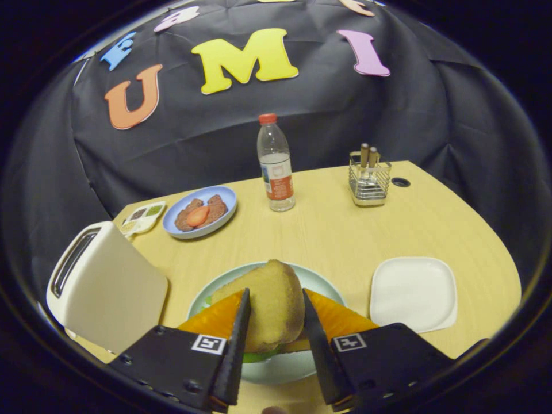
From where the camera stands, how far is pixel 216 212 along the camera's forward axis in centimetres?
43.4

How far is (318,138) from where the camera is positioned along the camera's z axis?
646 millimetres

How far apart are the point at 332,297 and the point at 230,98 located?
715 millimetres

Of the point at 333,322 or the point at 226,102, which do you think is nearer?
the point at 333,322

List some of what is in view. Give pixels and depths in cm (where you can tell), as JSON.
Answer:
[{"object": "pale green round plate", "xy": [325, 284], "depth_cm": 21.5}, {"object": "white square tray", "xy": [414, 292], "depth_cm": 17.7}, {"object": "tomato slice", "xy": [200, 211], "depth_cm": 43.3}, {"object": "wooden table", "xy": [328, 230], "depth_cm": 34.4}, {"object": "white toaster", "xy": [104, 282]}, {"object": "small divided sauce dish", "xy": [143, 217], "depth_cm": 47.7}]

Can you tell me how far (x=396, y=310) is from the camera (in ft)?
0.536

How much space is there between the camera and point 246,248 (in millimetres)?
337

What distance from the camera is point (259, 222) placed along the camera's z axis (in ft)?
1.331

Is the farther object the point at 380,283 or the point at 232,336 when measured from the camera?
the point at 380,283

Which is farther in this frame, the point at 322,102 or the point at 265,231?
the point at 322,102

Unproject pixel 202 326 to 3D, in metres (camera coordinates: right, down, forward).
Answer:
(-0.041, 0.077, 0.076)

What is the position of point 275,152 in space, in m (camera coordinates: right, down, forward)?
(-0.001, -0.120, 0.344)

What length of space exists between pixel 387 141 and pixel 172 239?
877 mm

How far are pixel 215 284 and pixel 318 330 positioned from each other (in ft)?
0.679

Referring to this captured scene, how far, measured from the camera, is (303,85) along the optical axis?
52.2cm

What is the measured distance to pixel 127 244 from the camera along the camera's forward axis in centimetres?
19.2

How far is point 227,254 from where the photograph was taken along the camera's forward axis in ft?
1.078

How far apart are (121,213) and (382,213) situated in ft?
3.065
